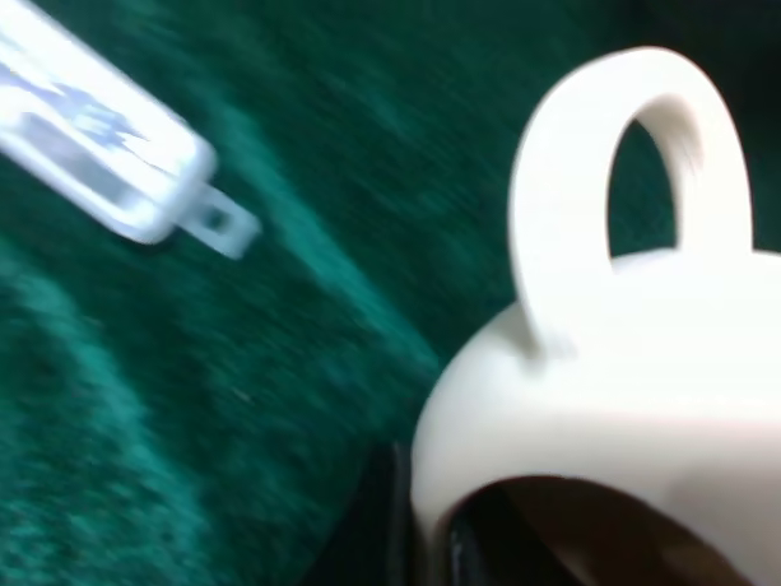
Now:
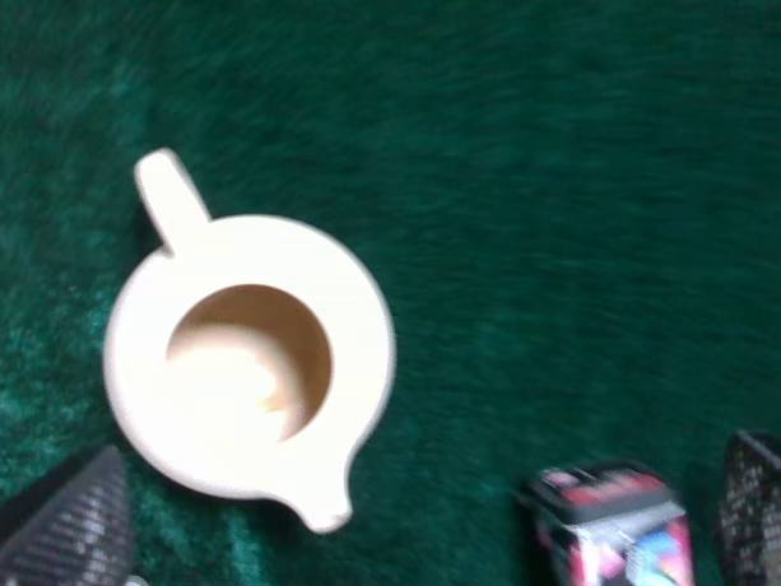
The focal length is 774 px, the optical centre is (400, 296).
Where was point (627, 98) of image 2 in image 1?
out of view
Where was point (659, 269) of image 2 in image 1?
out of view
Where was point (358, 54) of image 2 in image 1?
out of view
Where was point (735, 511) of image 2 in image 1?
on the gripper
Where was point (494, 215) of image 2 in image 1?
out of view
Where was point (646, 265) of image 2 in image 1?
out of view
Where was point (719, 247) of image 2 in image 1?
out of view
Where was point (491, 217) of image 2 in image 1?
out of view
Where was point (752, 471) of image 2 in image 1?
on the gripper
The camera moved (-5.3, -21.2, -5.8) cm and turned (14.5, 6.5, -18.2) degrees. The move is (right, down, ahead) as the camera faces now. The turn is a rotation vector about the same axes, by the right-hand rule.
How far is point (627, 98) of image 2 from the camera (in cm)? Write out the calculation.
Same point in image 1: out of view, so can't triangulate
Estimated depth: about 31.7 cm
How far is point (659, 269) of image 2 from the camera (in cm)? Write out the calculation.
Same point in image 1: out of view, so can't triangulate
Estimated depth: about 32.0 cm
